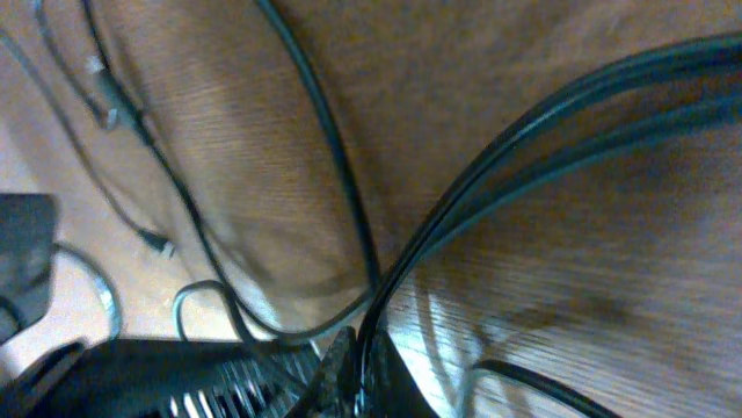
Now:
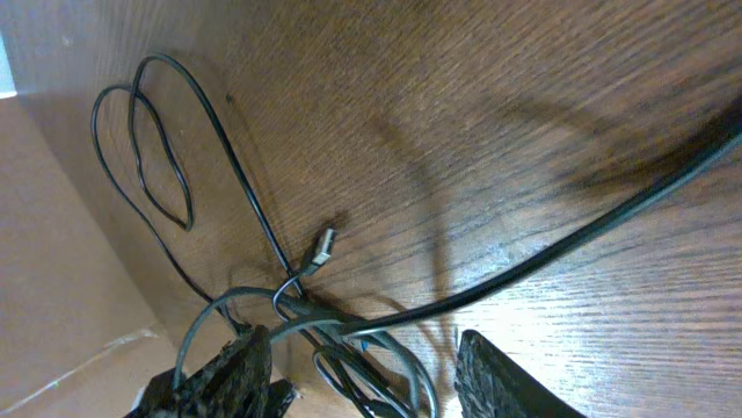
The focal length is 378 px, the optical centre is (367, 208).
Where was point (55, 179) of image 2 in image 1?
out of view
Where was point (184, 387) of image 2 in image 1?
on the gripper
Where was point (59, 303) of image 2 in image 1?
out of view
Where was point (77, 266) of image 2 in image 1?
out of view
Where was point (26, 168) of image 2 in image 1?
out of view
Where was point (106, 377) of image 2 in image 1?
out of view
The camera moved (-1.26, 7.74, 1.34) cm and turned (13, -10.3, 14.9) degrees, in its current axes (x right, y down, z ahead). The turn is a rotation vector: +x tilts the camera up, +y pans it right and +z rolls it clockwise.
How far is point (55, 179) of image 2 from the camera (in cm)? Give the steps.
In image 1: out of view, so can't triangulate
Estimated depth ~ 58.5 cm
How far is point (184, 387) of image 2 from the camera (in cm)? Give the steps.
In image 1: it moves with the camera, so can't triangulate
Estimated depth ~ 6.2 cm
